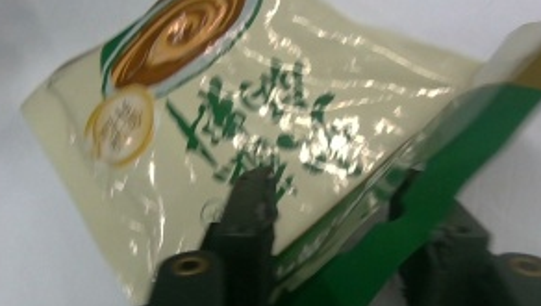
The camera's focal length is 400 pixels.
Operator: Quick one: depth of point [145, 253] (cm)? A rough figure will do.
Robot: 12cm
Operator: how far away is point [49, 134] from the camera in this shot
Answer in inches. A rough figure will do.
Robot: 6in
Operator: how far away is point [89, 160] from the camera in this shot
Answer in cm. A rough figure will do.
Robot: 14cm
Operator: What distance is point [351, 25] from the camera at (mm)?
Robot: 148mm
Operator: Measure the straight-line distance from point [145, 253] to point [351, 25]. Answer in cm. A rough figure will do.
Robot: 11cm
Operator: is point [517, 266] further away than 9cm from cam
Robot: no
